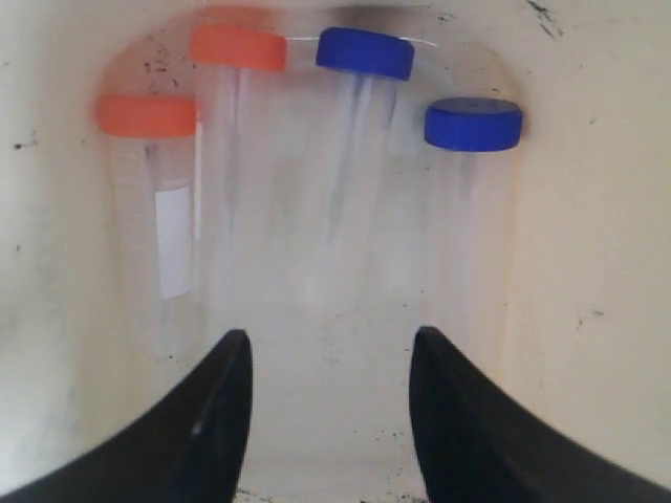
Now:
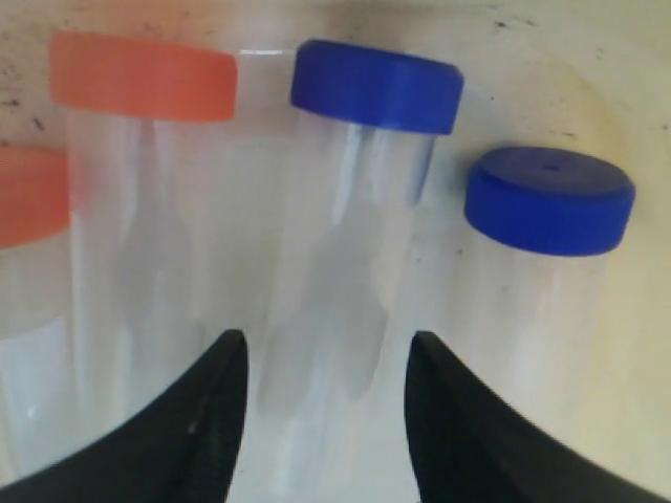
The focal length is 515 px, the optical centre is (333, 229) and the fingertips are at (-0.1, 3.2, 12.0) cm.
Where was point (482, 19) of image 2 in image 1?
[427, 15]
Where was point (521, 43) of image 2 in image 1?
[455, 30]
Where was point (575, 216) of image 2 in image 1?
[485, 128]
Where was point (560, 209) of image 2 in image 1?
[475, 124]
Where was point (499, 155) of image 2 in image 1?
[445, 101]
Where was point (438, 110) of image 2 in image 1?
[399, 65]
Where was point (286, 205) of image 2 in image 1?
[313, 128]
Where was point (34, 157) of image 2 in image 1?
[175, 98]
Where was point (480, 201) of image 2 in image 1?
[432, 126]
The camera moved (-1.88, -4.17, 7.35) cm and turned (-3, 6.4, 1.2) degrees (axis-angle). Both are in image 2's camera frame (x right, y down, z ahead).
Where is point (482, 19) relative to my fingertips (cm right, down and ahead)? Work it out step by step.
Same point in image 1: (427, 15)
Lens distortion: small
Without the rotation = (427, 15) rotated by (3, -6.4, -1.2) degrees = (365, -16)
Parallax in x = 365 − 482 = -117 px
Pixels from centre = 365 − 333 = 32 px
Depth = (focal length × move right − pixels from centre × move ahead) / parallax = (515 × (-1.88) − 32 × 7.35) / (-117) = (-968.2 − 235.2) / (-117) = -1203.4 / (-117) = 10.3 cm
Right of the camera = (x − centre x) × depth / focal length = (482 − 333) × 10.3 / 515 = 3.0 cm
Down from the camera = (y − centre y) × depth / focal length = (19 − 229) × 10.3 / 515 = -4.2 cm
From the fingertips = (right, down, depth) − fingertips = (3.0, -4.2, 10.3) − (-0.1, 3.2, 12.0) = (3.1, -7.4, -1.7) cm
Between the fingers? no
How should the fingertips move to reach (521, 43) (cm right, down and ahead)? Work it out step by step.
Same point in image 1: (455, 30)
Lens distortion: small
Without the rotation = (455, 30) rotated by (3, -6.4, -1.2) degrees = (393, 1)
Parallax in x = 393 − 521 = -128 px
Pixels from centre = 393 − 333 = 60 px
Depth = (focal length × move right − pixels from centre × move ahead) / parallax = (515 × (-1.88) − 60 × 7.35) / (-128) = (-968.2 − 441) / (-128) = -1409.2 / (-128) = 11.0 cm
Right of the camera = (x − centre x) × depth / focal length = (521 − 333) × 11.0 / 515 = 4.0 cm
Down from the camera = (y − centre y) × depth / focal length = (43 − 229) × 11.0 / 515 = -4.0 cm
From the fingertips = (right, down, depth) − fingertips = (4.0, -4.0, 11.0) − (-0.1, 3.2, 12.0) = (4.1, -7.2, -1.0) cm
Between the fingers? no
